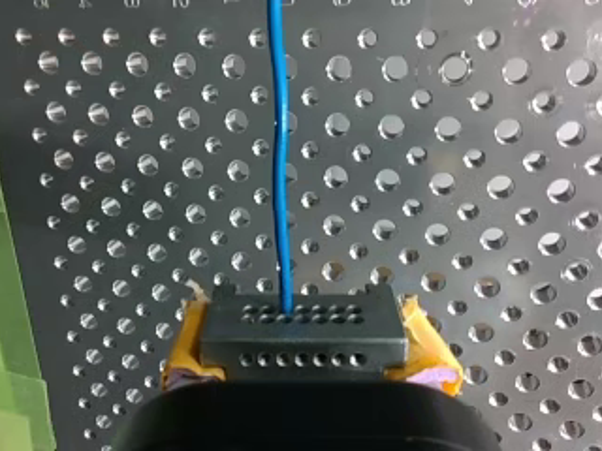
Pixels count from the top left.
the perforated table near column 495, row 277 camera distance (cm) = 21.8
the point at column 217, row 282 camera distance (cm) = 25.0
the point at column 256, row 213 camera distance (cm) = 23.3
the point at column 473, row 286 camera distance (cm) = 22.2
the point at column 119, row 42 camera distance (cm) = 22.2
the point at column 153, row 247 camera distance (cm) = 25.2
